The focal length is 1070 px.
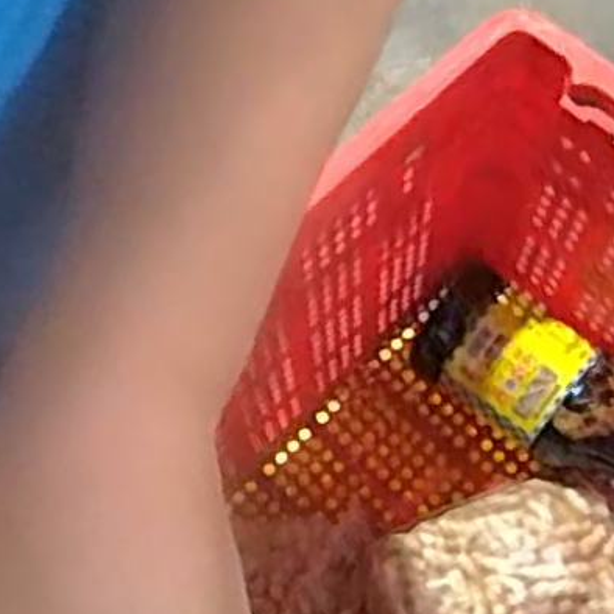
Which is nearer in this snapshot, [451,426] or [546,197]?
[546,197]

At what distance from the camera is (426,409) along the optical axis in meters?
0.89

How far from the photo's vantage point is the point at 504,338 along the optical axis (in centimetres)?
79.9

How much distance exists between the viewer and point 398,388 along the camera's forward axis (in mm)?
886

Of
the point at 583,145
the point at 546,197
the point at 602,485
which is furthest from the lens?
the point at 602,485

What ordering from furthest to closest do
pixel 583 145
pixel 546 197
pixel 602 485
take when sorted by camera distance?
pixel 602 485
pixel 546 197
pixel 583 145

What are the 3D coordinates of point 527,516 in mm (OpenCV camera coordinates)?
(166, 158, 803)

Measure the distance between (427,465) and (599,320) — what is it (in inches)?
6.96

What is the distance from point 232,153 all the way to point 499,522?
57.6 cm

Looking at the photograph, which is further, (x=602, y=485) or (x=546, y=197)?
(x=602, y=485)

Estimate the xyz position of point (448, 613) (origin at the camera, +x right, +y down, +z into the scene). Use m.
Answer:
(0.102, 0.221, 0.762)

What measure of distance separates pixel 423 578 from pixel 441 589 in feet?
0.05

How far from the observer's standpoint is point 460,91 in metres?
0.76

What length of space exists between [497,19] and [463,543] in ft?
1.21

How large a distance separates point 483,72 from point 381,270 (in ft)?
0.54

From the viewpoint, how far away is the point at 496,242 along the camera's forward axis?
33.08 inches

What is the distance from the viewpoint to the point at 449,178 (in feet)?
2.72

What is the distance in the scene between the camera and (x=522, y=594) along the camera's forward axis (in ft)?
2.53

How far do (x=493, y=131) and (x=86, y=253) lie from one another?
52.7 centimetres

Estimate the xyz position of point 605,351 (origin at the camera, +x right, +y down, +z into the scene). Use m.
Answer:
(0.226, 0.034, 0.818)

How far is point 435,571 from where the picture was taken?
777mm

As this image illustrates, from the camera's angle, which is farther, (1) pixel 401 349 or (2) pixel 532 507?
(1) pixel 401 349

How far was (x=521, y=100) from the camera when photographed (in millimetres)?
709
